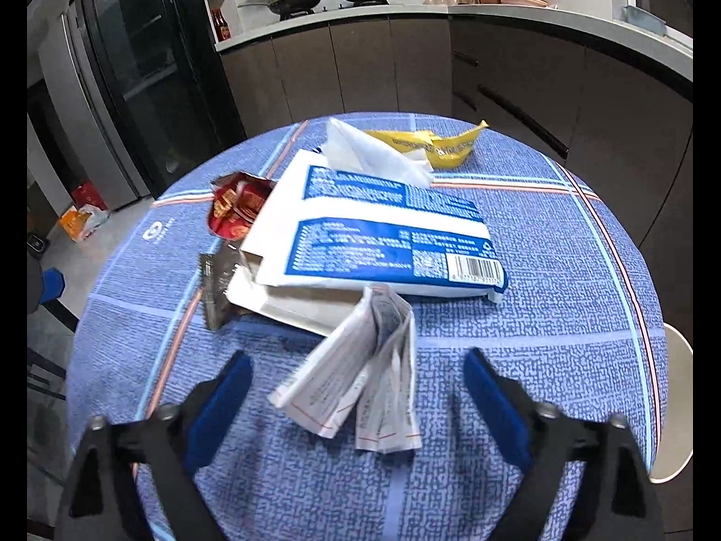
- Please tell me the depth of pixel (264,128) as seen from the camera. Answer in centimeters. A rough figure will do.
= 148
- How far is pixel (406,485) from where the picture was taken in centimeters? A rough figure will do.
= 10
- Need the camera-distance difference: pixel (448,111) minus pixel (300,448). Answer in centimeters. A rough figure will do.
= 131
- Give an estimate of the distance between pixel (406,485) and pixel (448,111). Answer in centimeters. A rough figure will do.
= 176
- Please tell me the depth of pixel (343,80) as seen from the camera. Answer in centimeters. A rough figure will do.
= 129
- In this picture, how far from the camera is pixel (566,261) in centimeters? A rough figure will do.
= 16
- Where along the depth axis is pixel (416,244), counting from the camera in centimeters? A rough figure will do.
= 15
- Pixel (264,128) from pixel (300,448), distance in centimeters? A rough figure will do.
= 174
